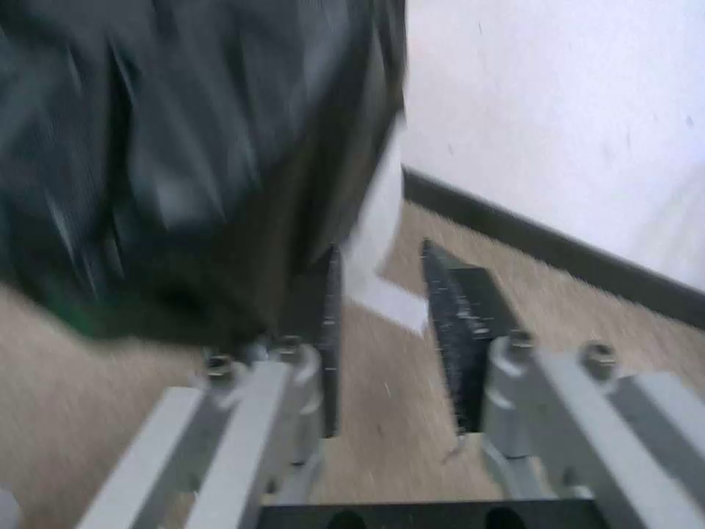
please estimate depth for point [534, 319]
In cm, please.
54.7 centimeters
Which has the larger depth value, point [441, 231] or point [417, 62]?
Point [441, 231]
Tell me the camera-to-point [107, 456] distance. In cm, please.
45.1 centimeters
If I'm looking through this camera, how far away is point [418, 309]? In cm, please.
55.6 centimeters
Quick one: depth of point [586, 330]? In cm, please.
54.0 centimeters
